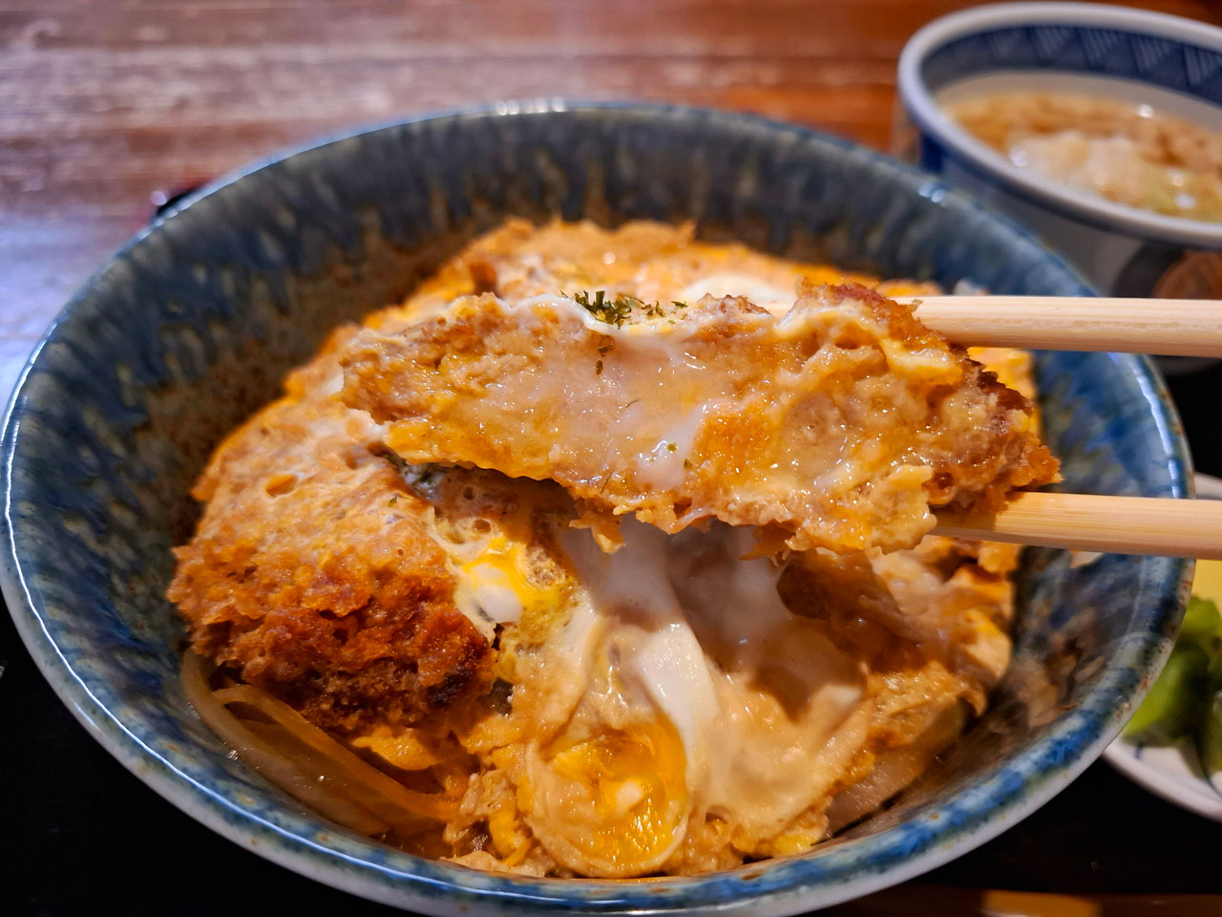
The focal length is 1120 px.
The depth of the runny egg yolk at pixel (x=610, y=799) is 5.9 inches.
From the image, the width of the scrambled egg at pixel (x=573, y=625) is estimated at 4.4 inches.
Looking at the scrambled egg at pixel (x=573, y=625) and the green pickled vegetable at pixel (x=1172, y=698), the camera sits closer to the scrambled egg.
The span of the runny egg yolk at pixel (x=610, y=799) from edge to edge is 0.8 inches.
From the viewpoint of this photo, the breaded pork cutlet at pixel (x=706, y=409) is 5.4 inches away.
